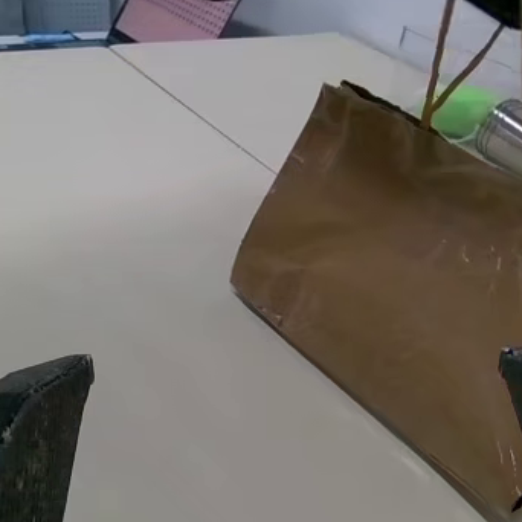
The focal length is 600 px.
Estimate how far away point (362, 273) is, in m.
0.30
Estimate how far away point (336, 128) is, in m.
0.31
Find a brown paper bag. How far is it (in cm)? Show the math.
Position in the image: (403, 260)
Endpoints: (388, 424), (520, 178)
Apparent size = √((520 − 388)² + (424 − 178)²) = 279 px
Actual size ≈ 12.6 cm
Depth = focal length × actual size / apparent size = 600 × 12.6 / 279 = 27.1 cm
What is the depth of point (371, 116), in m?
0.29
